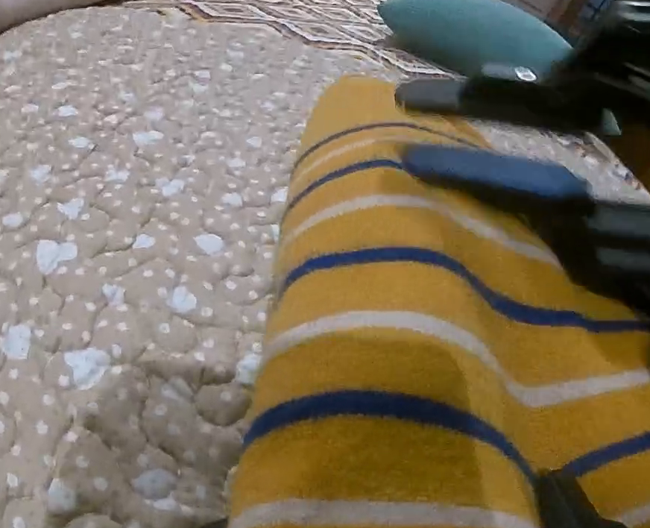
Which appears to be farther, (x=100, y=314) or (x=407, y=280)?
(x=100, y=314)

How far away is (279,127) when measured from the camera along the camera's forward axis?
0.902 feet

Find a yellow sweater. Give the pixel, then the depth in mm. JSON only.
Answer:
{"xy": [420, 380], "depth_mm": 82}

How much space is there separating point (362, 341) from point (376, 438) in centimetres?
2.0

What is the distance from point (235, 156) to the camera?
9.07 inches

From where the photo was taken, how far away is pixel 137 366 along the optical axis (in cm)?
12.3

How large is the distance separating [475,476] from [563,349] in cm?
5.9

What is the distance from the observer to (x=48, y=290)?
0.436ft

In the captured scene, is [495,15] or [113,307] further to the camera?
[495,15]

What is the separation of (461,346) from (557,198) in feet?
0.223

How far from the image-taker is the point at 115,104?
0.242 m

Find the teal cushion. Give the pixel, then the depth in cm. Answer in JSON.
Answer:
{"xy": [472, 26], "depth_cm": 61.2}

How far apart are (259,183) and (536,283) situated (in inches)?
5.40

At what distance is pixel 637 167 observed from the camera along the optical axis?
7.821 feet

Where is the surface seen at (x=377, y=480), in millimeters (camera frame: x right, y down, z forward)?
(8, 36, 71)

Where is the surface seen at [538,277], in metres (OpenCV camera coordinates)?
(0.063, 0.002, 0.126)

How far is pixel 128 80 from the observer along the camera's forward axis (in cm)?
27.2

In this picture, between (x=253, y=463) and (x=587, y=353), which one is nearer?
(x=253, y=463)

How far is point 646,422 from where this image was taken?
0.321 feet
